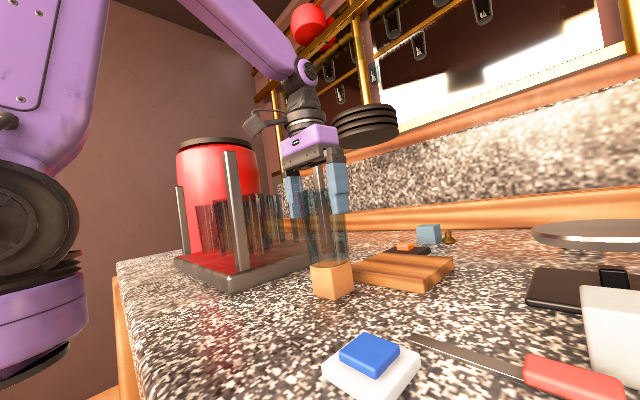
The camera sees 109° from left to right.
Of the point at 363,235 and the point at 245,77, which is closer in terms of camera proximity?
the point at 363,235

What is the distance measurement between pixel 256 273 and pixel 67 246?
0.332 m

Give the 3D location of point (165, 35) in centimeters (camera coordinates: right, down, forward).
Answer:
(-145.7, -155.1, 217.3)

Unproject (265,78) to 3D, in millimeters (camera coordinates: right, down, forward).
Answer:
(-615, -1370, 2600)

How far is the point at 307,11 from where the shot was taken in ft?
5.881

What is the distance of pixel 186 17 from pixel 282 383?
118.65 inches

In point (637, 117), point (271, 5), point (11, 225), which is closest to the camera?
point (11, 225)

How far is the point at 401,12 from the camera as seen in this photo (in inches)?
56.10

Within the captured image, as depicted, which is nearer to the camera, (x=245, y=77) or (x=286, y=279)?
(x=286, y=279)

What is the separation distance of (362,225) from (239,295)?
0.720 m

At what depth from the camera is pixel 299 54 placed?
1.967 m

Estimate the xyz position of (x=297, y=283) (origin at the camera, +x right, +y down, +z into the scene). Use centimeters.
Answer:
(-4.4, 16.4, 45.2)

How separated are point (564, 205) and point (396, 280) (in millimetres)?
566

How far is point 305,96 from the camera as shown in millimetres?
354

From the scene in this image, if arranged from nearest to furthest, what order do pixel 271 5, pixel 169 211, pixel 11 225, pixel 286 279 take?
1. pixel 11 225
2. pixel 286 279
3. pixel 169 211
4. pixel 271 5

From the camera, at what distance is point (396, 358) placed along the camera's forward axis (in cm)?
19.0

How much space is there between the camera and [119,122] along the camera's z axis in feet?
6.151

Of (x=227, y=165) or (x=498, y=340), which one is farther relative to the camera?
(x=227, y=165)

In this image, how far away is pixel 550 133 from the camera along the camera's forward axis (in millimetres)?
706

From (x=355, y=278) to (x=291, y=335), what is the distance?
0.579 feet

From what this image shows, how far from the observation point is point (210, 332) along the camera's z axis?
302 mm

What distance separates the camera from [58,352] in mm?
163

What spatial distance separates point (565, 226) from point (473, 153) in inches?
26.58
